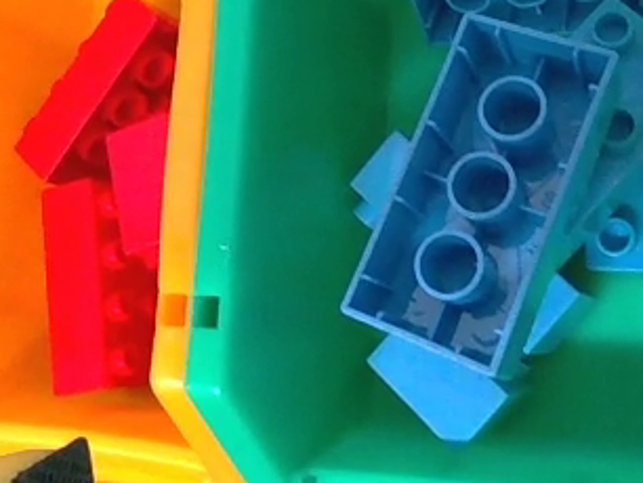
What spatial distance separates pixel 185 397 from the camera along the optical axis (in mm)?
184

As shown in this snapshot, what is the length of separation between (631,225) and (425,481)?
0.250ft

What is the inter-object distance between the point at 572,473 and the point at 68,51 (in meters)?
0.221

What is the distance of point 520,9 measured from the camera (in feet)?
0.715

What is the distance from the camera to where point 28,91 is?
0.286 meters

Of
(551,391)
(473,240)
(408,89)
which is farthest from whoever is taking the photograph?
(408,89)

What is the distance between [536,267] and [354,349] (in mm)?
91

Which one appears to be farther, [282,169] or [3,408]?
[3,408]

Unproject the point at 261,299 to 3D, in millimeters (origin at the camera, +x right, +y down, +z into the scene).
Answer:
(-13, 13, 189)

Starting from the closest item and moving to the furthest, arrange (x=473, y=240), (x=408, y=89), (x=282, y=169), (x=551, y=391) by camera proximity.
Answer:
(x=473, y=240)
(x=282, y=169)
(x=551, y=391)
(x=408, y=89)

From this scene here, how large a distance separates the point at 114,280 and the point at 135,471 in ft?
0.187

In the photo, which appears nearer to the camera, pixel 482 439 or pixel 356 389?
pixel 482 439

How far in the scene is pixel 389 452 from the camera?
8.12 inches

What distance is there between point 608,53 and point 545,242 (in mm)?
37

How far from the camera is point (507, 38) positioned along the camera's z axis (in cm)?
15.8

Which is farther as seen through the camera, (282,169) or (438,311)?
(282,169)

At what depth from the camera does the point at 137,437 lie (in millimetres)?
229

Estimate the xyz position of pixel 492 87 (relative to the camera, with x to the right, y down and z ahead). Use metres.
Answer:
(0.033, -0.030, 0.155)

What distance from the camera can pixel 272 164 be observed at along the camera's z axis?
0.634 feet

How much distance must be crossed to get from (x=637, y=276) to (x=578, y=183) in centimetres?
7.0

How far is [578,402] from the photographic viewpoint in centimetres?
21.6

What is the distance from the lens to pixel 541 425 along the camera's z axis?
0.217 meters

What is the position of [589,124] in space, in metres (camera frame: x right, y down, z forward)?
(0.049, -0.021, 0.146)
